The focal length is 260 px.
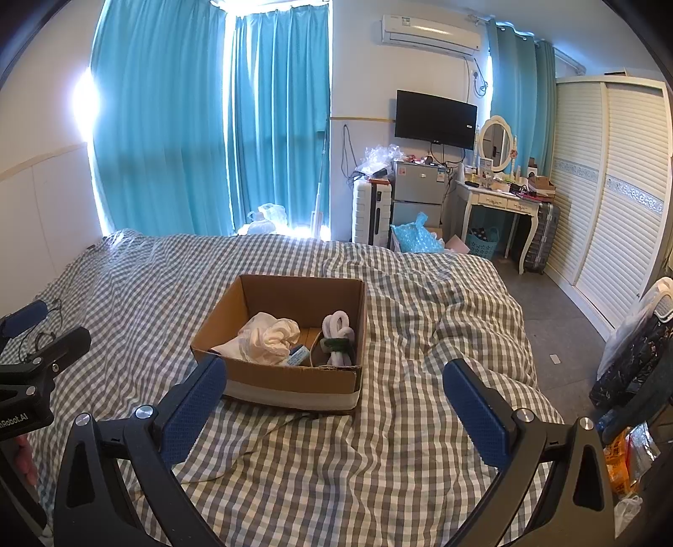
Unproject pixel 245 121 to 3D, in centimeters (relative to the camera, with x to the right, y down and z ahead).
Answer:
(-84.1, -148.9, 196.7)

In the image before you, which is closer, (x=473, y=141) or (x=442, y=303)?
(x=442, y=303)

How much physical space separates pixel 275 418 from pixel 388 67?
2409 mm

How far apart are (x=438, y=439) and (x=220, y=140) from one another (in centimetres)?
240.4

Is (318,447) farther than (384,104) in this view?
No

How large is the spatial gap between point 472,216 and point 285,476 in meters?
2.294

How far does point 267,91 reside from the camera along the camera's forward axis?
1.818 metres

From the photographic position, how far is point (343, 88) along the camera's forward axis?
1740 millimetres

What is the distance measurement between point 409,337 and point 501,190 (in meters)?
1.987

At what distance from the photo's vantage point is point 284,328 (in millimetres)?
361

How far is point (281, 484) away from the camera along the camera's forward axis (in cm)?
24.2

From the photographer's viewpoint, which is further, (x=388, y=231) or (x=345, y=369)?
(x=388, y=231)

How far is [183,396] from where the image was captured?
0.071 m

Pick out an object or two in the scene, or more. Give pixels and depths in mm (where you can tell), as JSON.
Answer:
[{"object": "dark green band", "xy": [337, 345]}, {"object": "brown cardboard box", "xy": [295, 381], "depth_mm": 283}, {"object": "crumpled white cloth", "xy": [269, 335], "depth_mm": 338}, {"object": "dressing table", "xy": [501, 202], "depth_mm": 1687}, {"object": "wardrobe", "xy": [610, 189]}, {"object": "small fridge", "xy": [417, 194], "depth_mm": 1823}]

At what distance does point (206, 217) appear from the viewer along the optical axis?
186.3cm

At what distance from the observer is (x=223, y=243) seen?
2.321 ft

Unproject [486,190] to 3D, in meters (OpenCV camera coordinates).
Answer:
(1.173, -0.719, 1.692)

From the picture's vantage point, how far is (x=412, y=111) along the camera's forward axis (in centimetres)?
171.3
